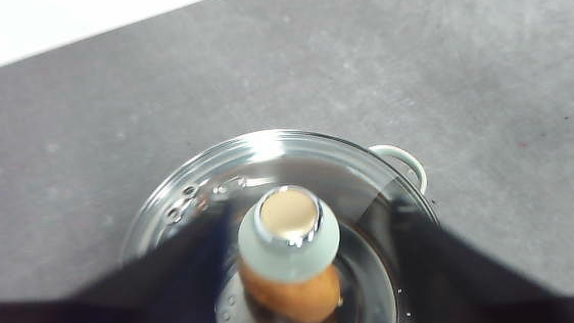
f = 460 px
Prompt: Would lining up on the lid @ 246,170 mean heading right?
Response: no

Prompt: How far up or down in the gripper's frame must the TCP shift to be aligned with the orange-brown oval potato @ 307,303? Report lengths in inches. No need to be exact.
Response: down by 8 inches

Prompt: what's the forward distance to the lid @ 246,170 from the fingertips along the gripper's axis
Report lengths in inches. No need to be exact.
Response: approximately 10 inches

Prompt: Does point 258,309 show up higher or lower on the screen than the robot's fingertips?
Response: lower

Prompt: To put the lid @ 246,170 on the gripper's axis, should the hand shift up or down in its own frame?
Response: down

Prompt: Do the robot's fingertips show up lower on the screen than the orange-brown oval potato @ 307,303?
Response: no

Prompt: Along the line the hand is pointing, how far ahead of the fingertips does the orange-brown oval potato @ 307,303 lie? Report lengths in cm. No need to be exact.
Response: approximately 18 centimeters

